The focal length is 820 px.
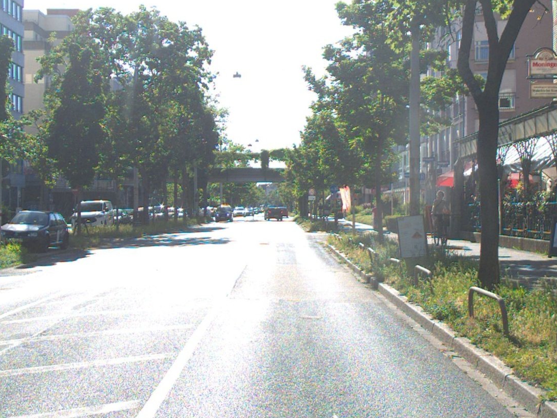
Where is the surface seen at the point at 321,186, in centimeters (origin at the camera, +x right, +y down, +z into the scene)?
(326, -163, 6301)

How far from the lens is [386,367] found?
834cm

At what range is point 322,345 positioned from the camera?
956cm

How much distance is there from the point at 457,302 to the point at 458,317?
62 centimetres

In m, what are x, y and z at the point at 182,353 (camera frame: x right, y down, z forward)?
(-1.02, 1.46, 8.79)

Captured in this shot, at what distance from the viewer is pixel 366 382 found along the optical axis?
24.7ft

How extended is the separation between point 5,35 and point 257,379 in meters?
20.3

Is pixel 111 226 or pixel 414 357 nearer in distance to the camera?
pixel 414 357

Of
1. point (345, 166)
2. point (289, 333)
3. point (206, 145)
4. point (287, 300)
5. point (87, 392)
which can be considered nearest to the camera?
point (87, 392)

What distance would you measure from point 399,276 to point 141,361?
28.3 feet

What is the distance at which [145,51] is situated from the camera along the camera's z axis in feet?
175

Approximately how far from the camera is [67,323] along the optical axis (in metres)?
11.0

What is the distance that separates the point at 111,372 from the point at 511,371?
3722 millimetres

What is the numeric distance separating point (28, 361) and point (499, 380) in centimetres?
460

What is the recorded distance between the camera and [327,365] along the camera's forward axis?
27.5 feet

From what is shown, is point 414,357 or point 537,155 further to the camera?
point 537,155

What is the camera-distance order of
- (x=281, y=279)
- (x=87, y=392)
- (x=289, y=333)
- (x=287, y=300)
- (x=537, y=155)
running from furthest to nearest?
(x=537, y=155)
(x=281, y=279)
(x=287, y=300)
(x=289, y=333)
(x=87, y=392)

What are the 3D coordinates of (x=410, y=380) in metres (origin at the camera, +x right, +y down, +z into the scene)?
(1.24, 1.52, 7.65)

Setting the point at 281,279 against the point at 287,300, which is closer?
the point at 287,300

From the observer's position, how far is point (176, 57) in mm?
51122

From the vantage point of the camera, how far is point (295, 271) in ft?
68.3

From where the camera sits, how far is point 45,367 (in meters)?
8.04

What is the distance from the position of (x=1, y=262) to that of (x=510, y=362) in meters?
19.1
